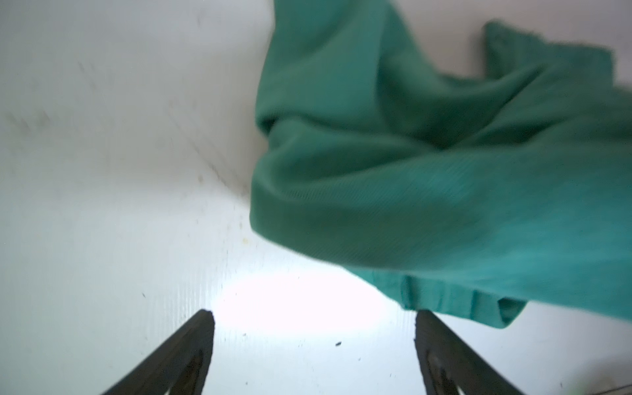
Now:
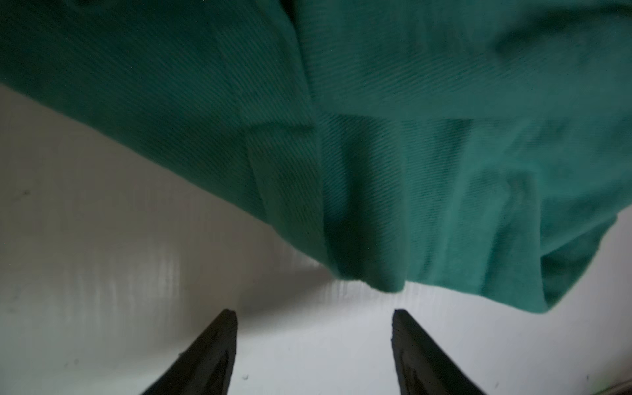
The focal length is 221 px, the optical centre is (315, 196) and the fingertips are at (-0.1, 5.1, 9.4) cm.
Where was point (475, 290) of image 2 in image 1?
[467, 316]
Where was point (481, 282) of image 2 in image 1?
[469, 312]
